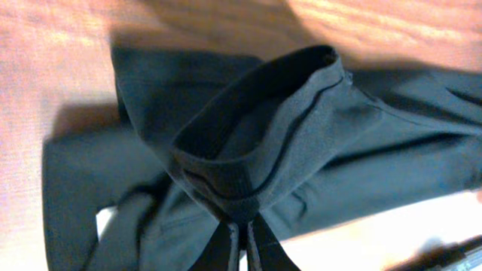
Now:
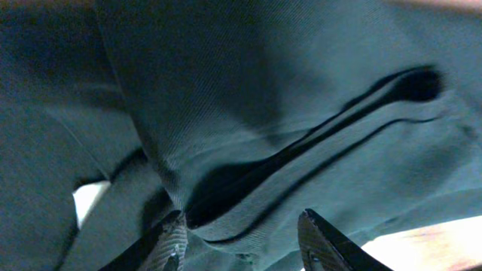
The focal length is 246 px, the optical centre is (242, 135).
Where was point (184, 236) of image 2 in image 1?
on the gripper
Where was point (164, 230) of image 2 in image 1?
on the gripper
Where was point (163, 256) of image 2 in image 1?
on the gripper
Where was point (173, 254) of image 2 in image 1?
on the gripper
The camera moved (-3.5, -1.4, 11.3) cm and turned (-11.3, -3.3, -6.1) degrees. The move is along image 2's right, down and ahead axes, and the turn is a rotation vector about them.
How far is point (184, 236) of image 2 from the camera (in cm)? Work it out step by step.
Match in image 1: it moves with the camera, so can't triangulate
Depth ≈ 9.5 cm
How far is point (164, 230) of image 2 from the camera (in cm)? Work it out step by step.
Match in image 1: it moves with the camera, so can't triangulate
Depth ≈ 7.3 cm
